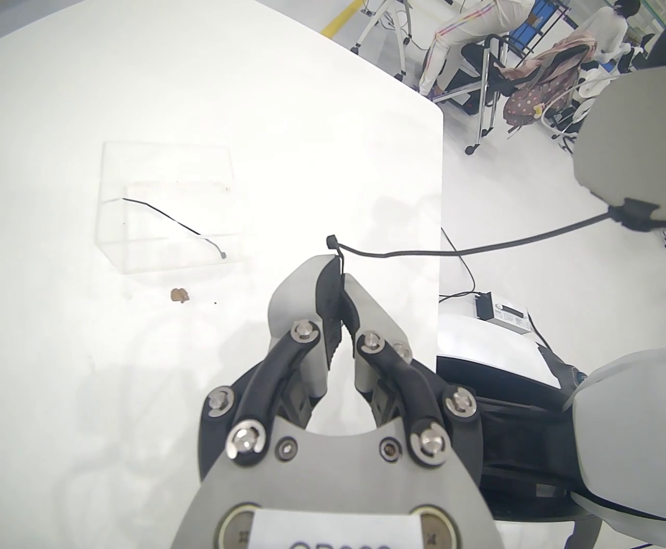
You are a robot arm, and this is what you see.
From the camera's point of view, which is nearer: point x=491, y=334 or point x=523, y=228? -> Point x=491, y=334.
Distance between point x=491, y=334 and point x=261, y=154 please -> 72.6 centimetres.
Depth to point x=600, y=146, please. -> 7.0 centimetres.
